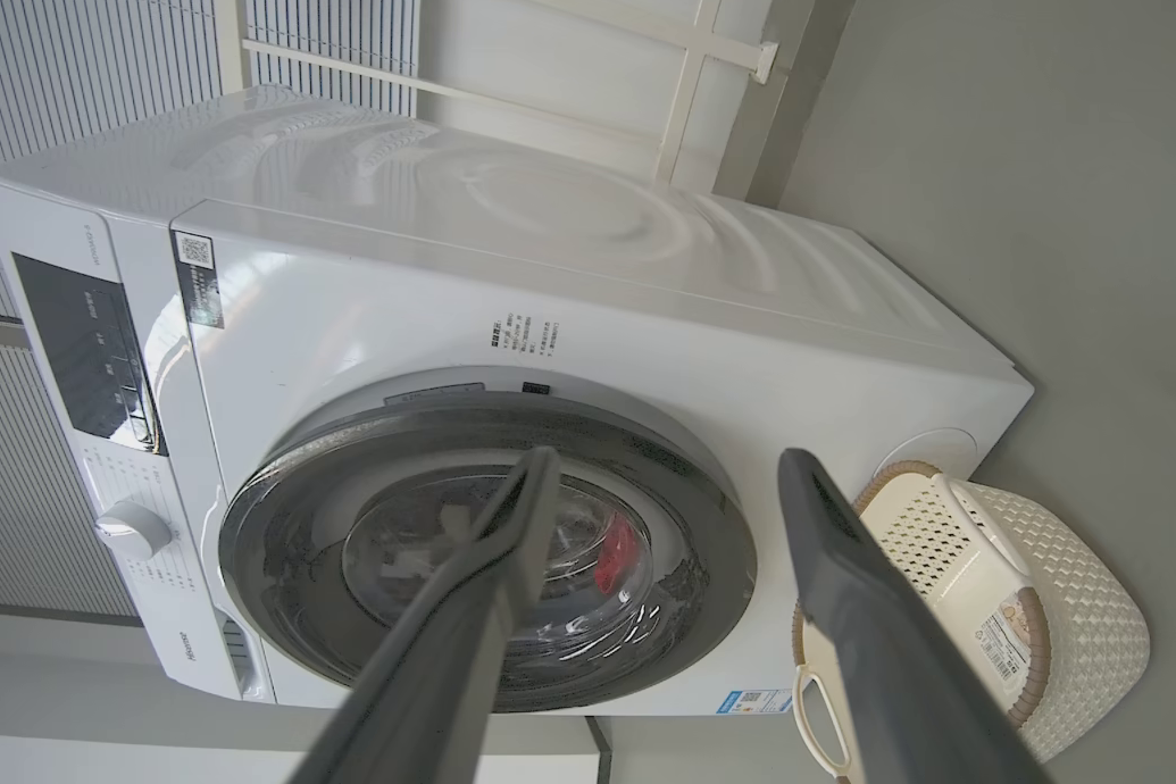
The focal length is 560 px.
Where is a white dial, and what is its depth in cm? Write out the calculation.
Position in the image: (131, 530)
Edges: (110, 508), (156, 554)
Apparent size = √((156 - 110)² + (554 - 508)²) = 65 px
True size ≈ 5.5 cm
Depth = focal length · true size / apparent size = 560 · 5.5 / 65 = 47.4 cm
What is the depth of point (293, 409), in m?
0.437
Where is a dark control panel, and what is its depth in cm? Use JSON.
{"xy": [84, 351], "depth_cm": 39.6}
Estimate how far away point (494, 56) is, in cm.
121.1
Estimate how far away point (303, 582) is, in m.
0.511
